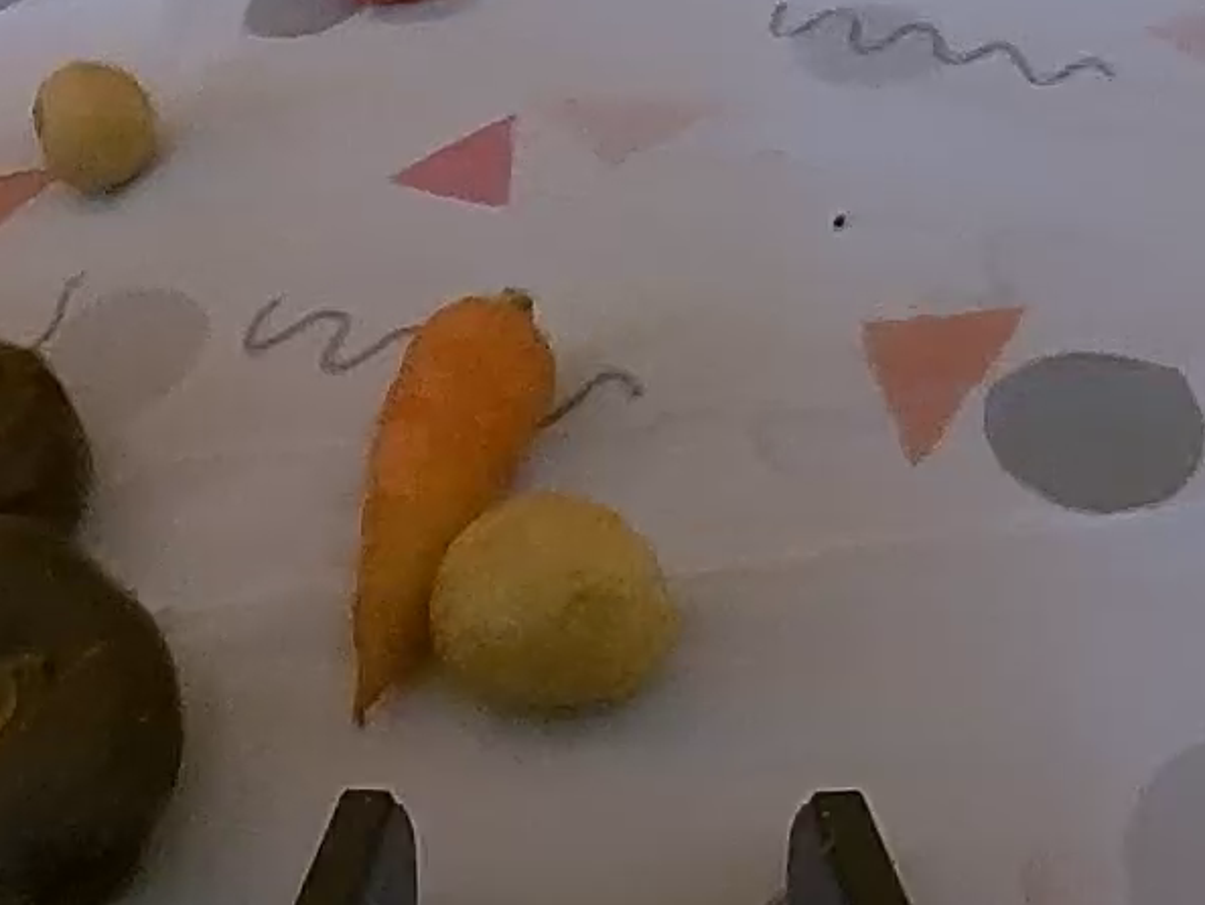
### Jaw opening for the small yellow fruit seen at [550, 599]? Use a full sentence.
Width-wise, the small yellow fruit seen at [550, 599] comes in at 2.7 centimeters.

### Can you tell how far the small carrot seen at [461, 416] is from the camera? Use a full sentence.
By my estimate, the small carrot seen at [461, 416] is 16.0 centimeters from the camera.

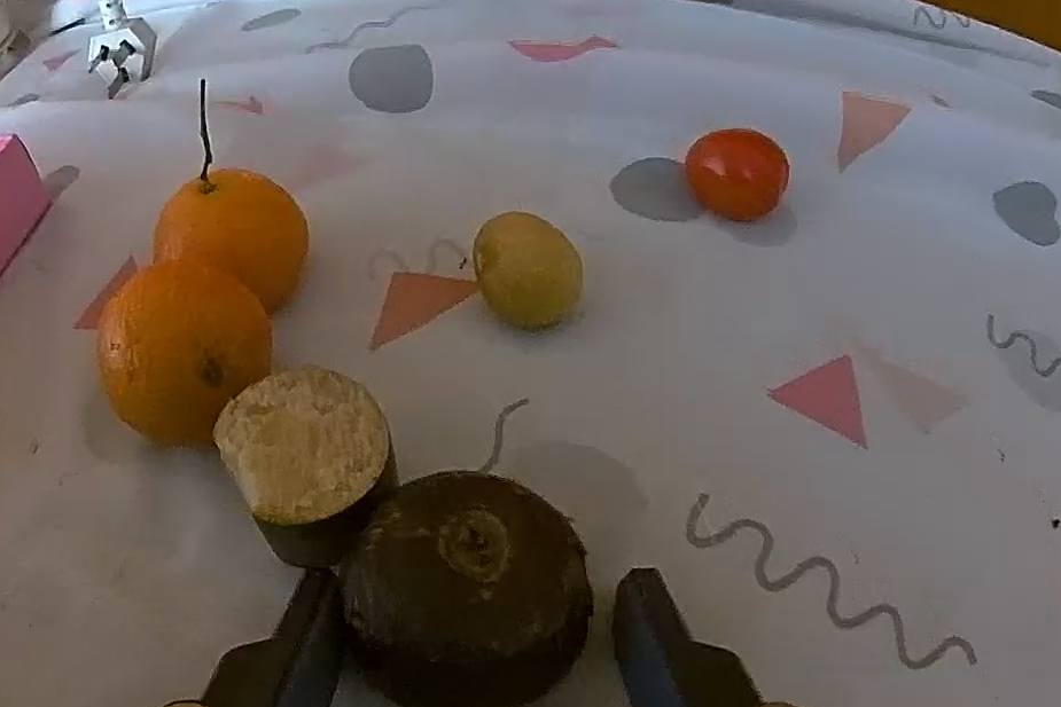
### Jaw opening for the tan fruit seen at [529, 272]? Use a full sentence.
Width-wise, the tan fruit seen at [529, 272] comes in at 2.5 centimeters.

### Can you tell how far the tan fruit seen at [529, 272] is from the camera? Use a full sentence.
By my estimate, the tan fruit seen at [529, 272] is 15.8 centimeters from the camera.

